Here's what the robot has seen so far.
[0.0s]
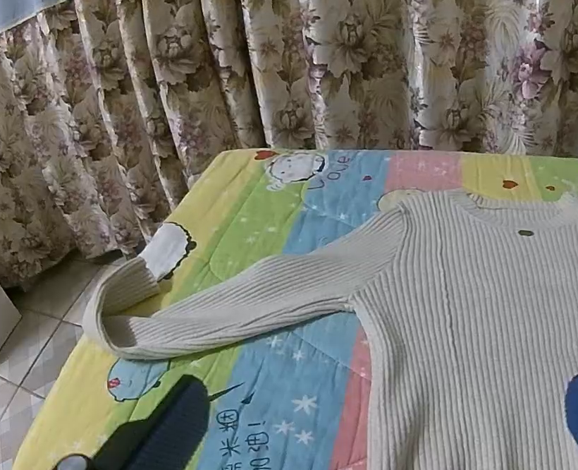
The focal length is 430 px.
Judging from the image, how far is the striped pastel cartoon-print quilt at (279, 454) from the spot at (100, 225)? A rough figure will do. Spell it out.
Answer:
fifty-four inches
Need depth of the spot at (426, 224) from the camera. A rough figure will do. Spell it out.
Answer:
twenty inches
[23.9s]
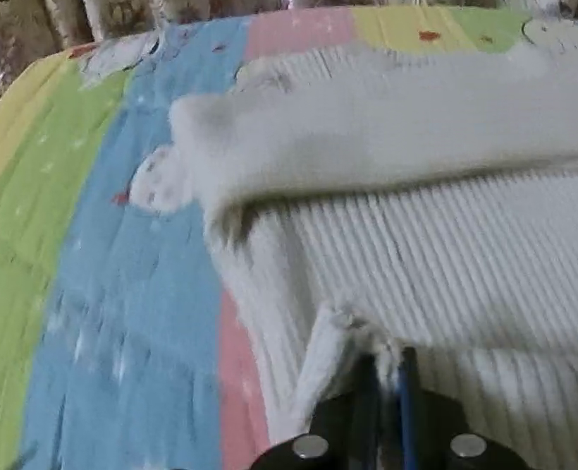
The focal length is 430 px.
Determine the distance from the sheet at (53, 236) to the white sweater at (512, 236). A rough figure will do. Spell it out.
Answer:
eleven inches
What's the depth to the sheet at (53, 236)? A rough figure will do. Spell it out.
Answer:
ten inches
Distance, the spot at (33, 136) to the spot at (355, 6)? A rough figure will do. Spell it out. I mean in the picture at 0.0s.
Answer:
forty-four inches
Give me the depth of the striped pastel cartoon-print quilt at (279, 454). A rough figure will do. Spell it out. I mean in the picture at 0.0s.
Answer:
thirteen inches
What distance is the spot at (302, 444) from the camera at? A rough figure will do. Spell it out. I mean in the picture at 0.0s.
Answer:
thirteen inches
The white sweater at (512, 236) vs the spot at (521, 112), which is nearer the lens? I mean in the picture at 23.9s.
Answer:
the white sweater at (512, 236)
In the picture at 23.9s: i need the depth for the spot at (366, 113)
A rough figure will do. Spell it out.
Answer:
ten inches
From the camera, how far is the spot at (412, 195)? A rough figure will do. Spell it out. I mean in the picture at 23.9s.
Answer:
nine inches
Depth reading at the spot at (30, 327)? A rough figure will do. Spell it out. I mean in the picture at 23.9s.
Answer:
nine inches
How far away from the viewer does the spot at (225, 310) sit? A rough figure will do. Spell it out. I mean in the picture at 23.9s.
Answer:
eight inches
